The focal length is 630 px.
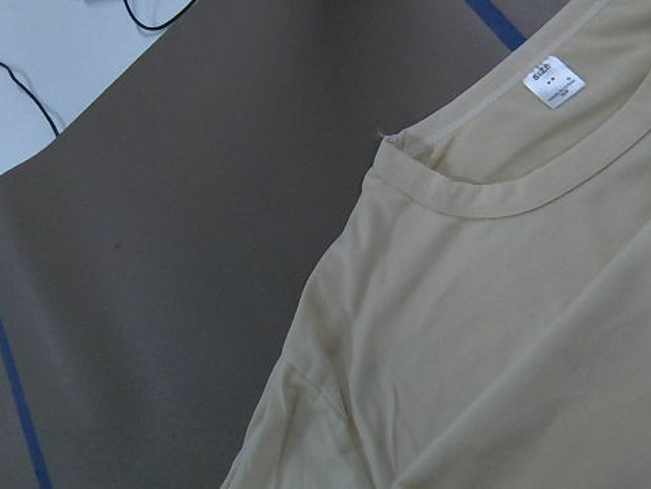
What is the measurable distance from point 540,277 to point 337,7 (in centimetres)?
21.2

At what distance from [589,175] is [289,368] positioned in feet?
0.596

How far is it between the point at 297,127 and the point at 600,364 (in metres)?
0.219

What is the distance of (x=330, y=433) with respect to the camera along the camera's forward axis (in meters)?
0.331

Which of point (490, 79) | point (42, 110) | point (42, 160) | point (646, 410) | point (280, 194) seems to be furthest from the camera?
point (42, 110)

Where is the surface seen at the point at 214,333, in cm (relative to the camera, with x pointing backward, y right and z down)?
(-38.4, -6.6, 5.4)

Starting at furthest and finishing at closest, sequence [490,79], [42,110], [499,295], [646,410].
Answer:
[42,110]
[490,79]
[499,295]
[646,410]

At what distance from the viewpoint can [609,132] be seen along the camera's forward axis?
0.965 ft

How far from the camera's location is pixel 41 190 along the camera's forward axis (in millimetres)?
484

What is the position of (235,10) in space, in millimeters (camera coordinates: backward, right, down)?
(-430, -61, -159)

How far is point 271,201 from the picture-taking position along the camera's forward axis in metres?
0.384

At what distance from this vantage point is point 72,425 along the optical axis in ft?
1.382

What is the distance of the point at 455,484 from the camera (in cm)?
28.7

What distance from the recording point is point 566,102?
308mm

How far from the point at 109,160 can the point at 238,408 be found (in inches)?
8.12

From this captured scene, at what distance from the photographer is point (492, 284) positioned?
1.008 ft

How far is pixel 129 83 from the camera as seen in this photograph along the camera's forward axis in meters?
0.463

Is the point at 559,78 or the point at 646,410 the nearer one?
the point at 646,410

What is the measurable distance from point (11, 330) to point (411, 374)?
309mm

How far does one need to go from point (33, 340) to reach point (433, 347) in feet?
0.969

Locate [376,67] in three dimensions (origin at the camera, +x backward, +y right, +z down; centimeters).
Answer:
(-36.7, 3.0, -10.4)

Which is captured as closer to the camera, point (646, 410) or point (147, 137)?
point (646, 410)

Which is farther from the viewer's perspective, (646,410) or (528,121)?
(528,121)
